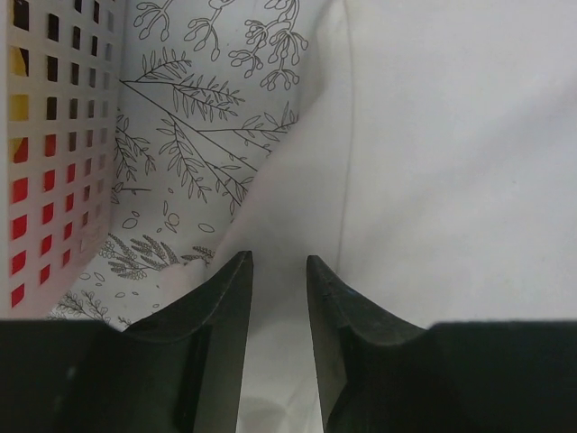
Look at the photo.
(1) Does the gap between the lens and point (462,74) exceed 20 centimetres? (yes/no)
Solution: no
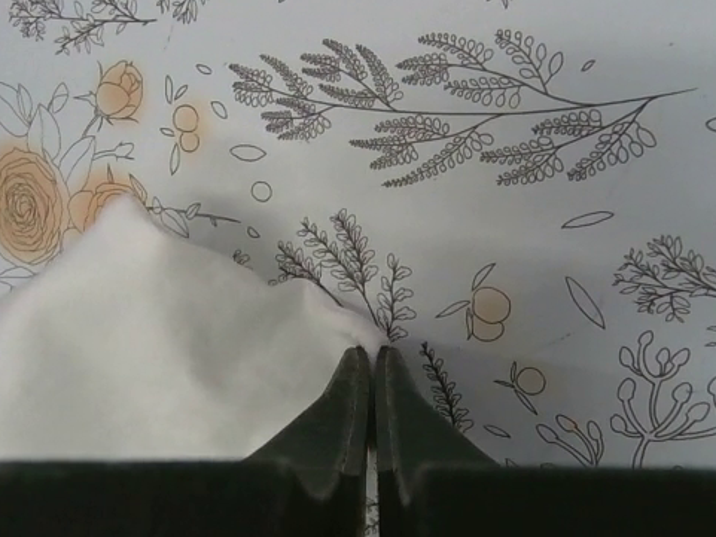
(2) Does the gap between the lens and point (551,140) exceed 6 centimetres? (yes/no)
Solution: yes
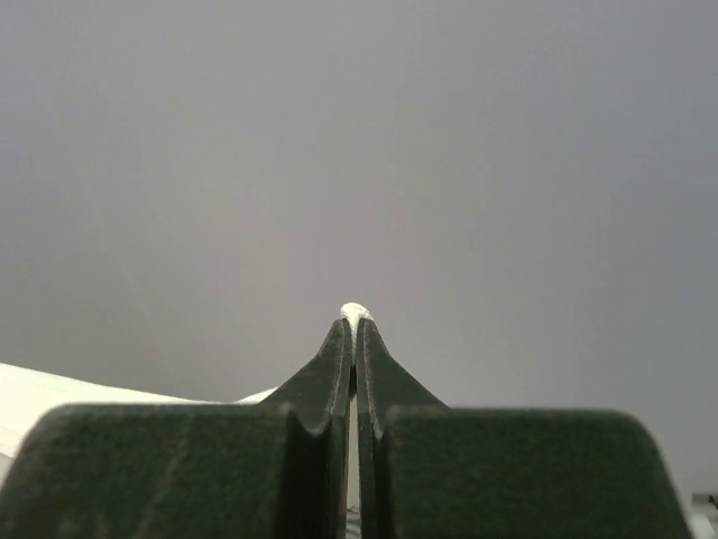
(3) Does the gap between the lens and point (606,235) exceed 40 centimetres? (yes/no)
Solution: yes
